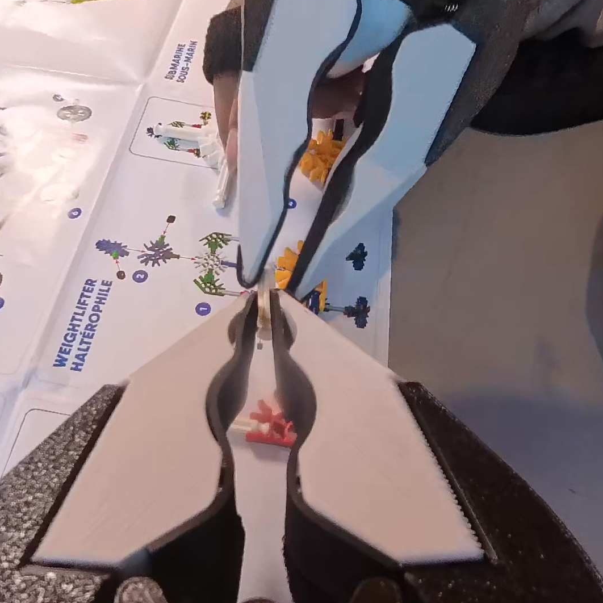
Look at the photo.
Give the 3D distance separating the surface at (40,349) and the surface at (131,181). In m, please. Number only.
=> 0.098
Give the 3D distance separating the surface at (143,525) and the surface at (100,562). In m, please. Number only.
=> 0.007
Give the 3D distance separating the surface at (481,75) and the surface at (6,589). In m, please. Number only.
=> 0.183
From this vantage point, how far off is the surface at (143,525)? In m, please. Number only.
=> 0.063
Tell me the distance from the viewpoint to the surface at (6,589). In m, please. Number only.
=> 0.054
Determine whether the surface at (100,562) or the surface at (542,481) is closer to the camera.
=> surface at (100,562)
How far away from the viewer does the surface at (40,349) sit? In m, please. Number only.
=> 0.180
